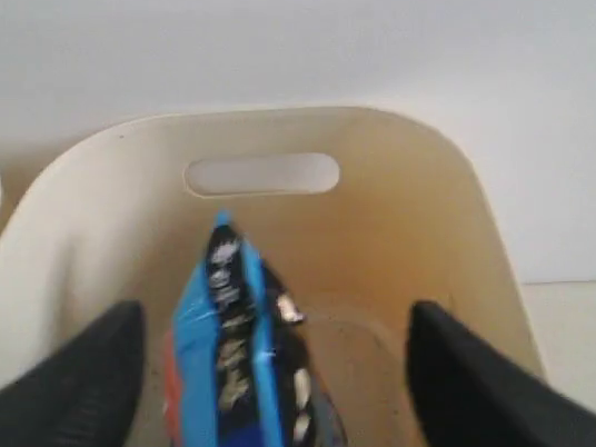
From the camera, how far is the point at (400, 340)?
12.4 in

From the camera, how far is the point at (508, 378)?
3.5 in

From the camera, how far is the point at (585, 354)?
12.4 in

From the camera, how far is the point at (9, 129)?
10.0 in

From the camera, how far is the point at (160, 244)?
11.2 in

